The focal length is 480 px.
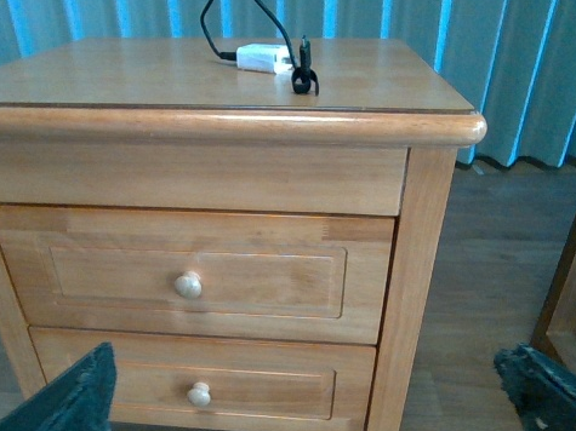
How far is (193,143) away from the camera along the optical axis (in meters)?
0.39

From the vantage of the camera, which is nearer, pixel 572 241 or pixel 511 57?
pixel 572 241

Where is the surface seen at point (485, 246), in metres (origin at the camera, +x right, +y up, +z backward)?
(0.472, -0.075, -1.175)

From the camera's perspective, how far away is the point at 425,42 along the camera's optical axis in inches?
58.28

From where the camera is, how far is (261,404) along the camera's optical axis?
534 millimetres

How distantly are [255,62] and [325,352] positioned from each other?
1.004 feet

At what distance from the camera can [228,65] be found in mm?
534

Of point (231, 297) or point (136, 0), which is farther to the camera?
point (136, 0)

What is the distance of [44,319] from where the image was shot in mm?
489

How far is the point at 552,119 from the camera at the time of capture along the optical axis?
62.68 inches

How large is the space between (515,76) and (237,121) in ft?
4.67

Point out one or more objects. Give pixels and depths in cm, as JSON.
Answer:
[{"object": "drawer", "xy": [190, 277], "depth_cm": 44.0}, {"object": "cabinet", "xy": [188, 191], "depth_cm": 41.2}]

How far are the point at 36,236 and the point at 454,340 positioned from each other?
0.72 meters

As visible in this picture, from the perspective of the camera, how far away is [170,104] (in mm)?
377

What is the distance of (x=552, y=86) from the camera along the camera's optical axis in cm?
155.6

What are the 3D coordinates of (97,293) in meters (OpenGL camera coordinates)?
(-0.191, -0.078, -0.470)

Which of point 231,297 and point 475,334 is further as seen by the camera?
point 475,334

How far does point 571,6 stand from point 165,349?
151.3 centimetres
